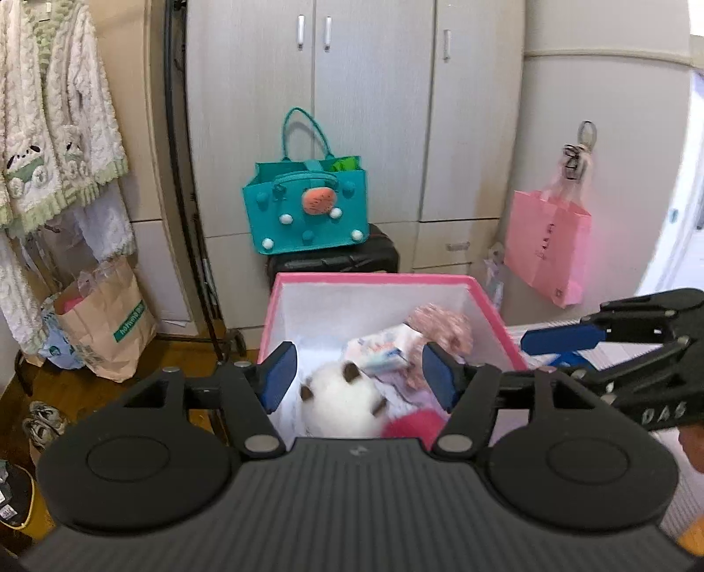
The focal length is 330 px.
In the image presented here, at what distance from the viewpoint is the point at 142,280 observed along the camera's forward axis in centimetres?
109.8

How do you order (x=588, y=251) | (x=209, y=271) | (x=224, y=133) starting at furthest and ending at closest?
(x=209, y=271)
(x=224, y=133)
(x=588, y=251)

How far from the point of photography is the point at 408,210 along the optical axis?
3.520 ft

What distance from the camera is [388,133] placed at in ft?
3.014

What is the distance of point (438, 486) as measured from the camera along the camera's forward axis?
4.6cm

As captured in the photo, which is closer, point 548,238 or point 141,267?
point 548,238

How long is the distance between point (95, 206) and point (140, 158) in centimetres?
21.7

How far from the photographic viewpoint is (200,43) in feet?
2.140

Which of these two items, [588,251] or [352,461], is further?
[588,251]

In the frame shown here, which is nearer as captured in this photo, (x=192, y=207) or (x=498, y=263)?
(x=192, y=207)

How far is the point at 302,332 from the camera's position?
364 millimetres

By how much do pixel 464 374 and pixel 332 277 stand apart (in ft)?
0.765

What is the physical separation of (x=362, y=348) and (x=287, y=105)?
73.9 centimetres

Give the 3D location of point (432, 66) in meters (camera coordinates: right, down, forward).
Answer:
(0.227, -0.617, 0.828)

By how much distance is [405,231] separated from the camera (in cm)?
111.6

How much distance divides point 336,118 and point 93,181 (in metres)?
0.741

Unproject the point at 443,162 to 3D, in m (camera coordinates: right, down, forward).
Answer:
(0.284, -0.359, 1.008)

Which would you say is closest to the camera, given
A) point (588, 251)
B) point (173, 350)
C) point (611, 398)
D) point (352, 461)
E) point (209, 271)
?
point (352, 461)

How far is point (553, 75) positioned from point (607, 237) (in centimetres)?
55.3

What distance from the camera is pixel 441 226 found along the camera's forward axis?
3.741 ft

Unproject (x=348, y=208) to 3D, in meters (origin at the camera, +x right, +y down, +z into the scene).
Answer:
(-0.019, -0.158, 0.812)

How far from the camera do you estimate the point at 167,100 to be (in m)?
0.541

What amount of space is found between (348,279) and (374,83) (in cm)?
74.1
